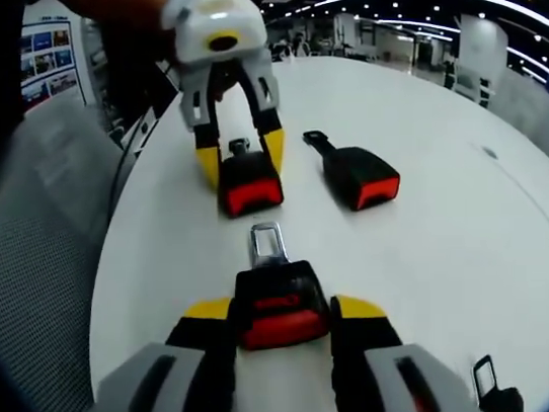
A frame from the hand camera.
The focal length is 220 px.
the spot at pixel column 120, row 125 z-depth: 116 centimetres
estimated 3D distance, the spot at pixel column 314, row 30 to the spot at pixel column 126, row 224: 625 centimetres
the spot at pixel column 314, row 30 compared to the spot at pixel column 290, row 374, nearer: the spot at pixel column 290, row 374
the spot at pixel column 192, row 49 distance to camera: 11 centimetres
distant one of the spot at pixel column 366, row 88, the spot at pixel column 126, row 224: the spot at pixel column 366, row 88
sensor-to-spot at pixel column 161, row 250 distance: 16 centimetres
